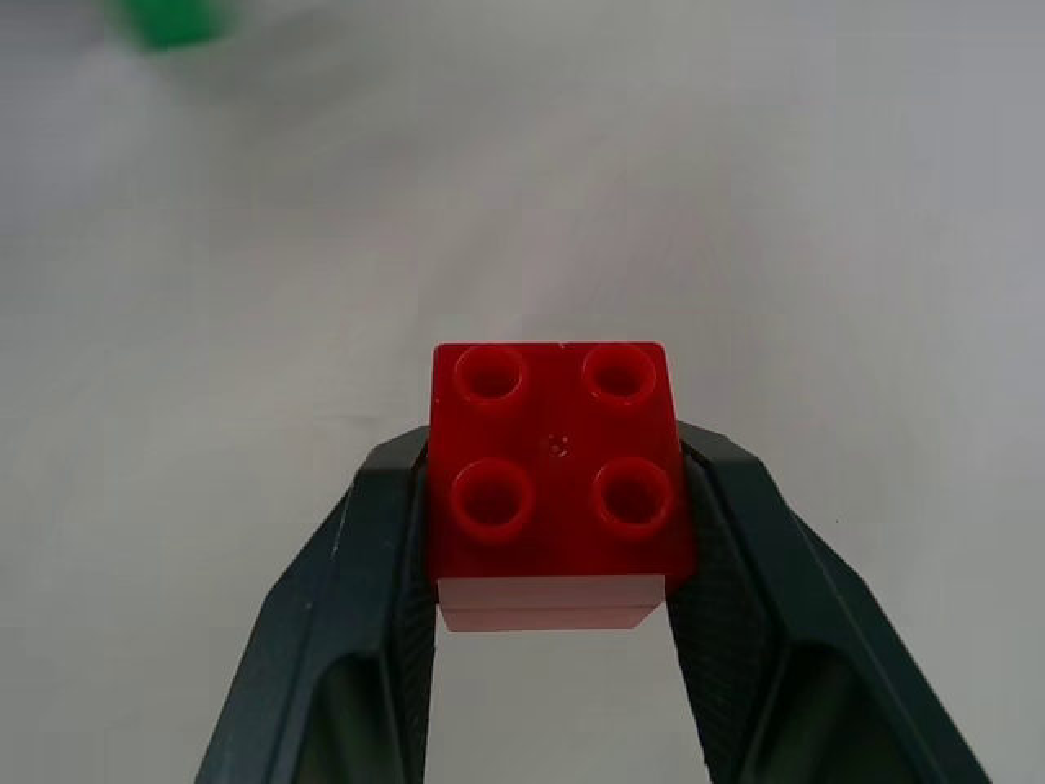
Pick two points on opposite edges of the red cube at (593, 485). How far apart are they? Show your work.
Actual span ≈ 3.1 cm
Edge pixels: (430, 485), (684, 485)
Span in pixels = 684 − 430 = 254 px
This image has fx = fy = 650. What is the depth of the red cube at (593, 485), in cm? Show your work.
Depth = focal length × actual span ÷ span in pixels = 650 × 3.1 ÷ 254 = 7.9 cm
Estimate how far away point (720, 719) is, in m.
0.069
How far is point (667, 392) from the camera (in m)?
0.082
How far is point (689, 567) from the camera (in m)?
0.074
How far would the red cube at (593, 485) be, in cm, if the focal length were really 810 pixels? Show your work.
Depth = focal length × actual span ÷ span in pixels = 810 × 3.1 ÷ 254 = 9.9 cm
